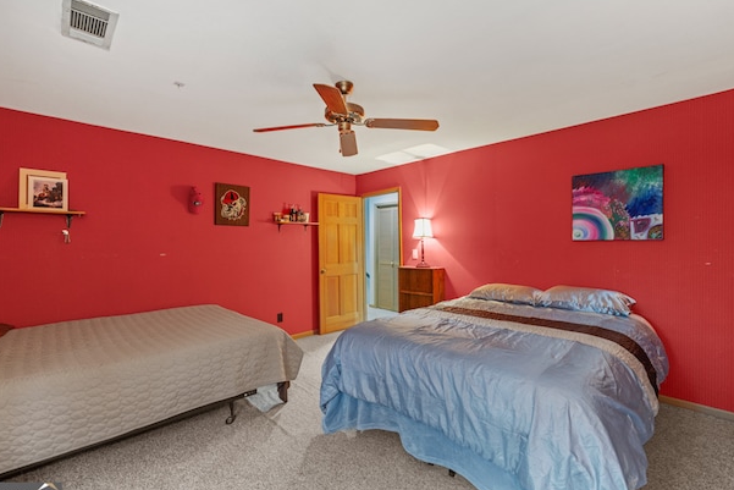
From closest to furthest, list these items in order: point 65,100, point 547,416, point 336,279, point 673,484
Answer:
point 547,416, point 673,484, point 65,100, point 336,279

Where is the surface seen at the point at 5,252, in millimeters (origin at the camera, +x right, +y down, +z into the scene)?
(-2964, 62, 2886)

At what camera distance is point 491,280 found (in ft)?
12.9

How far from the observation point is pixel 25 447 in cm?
181

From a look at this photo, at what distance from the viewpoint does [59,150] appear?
3.12 metres

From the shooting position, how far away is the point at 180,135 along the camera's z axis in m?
3.58

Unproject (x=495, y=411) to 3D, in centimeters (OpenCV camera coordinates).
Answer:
(63, 81, 166)

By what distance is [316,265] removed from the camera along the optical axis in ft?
16.4

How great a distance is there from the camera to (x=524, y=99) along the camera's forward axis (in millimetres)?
2708

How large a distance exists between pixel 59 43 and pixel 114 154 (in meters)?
1.59

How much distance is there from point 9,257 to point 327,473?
312 centimetres

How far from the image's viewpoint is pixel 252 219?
4.34 metres

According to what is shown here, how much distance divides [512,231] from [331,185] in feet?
8.87

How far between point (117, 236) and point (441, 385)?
3334mm

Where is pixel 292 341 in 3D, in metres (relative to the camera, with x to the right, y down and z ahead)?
(-0.63, 0.82, 2.92)

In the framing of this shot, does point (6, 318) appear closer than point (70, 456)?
No

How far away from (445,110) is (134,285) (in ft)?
11.2

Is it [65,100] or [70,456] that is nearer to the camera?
[70,456]

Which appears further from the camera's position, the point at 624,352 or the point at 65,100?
the point at 65,100

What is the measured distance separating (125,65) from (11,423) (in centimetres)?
210

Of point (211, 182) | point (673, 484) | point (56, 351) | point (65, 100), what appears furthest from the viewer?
point (211, 182)

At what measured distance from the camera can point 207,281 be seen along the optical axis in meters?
3.96

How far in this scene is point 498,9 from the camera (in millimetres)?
1674
